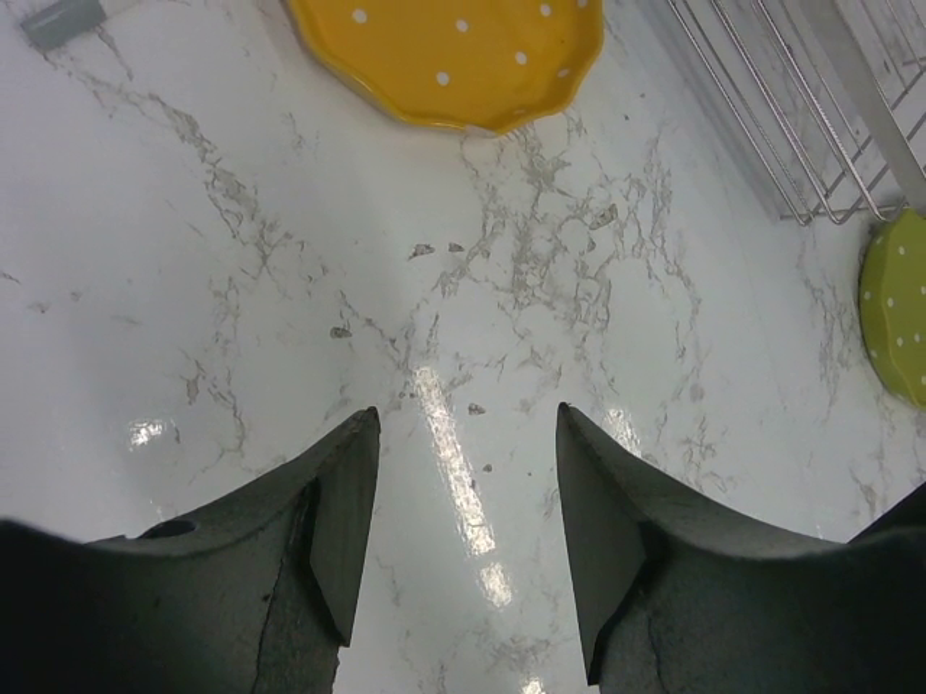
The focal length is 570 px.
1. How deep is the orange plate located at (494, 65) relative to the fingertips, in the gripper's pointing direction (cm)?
24.4 centimeters.
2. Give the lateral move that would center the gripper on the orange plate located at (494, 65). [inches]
Right by 0.6 inches.
